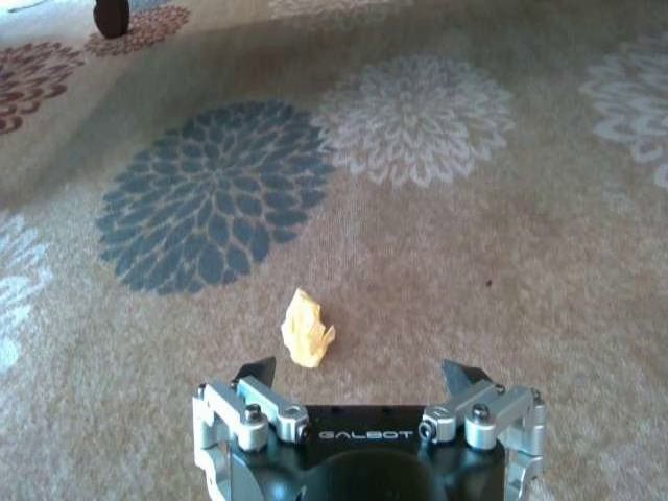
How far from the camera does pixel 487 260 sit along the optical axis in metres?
0.412

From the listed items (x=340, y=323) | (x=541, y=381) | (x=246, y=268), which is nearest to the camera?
(x=541, y=381)

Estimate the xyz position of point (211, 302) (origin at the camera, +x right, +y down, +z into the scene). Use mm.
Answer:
(-158, 43, 423)

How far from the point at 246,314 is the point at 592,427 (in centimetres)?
35.4

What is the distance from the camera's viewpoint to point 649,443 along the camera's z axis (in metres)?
0.278

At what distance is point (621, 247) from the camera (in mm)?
397

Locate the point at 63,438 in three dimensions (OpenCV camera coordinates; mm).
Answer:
(-279, 140, 341)

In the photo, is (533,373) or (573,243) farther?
(573,243)

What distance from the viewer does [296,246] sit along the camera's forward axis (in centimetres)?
46.4

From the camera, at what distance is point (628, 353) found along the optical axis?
32.3 cm

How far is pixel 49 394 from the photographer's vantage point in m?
0.374

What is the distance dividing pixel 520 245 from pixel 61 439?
1.755ft

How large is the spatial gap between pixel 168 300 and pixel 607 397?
1.581 feet

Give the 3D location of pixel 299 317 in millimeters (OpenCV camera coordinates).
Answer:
(-41, 49, 361)

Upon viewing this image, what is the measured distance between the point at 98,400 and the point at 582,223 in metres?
0.592

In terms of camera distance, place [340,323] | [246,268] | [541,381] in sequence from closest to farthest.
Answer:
[541,381] < [340,323] < [246,268]

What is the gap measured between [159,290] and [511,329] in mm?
429

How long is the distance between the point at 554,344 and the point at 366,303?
19.6cm

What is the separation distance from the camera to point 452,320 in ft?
1.216

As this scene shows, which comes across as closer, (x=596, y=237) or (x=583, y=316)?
(x=583, y=316)

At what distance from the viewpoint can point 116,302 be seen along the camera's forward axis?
17.37 inches

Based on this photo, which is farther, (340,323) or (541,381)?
(340,323)

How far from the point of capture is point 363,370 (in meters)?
0.349
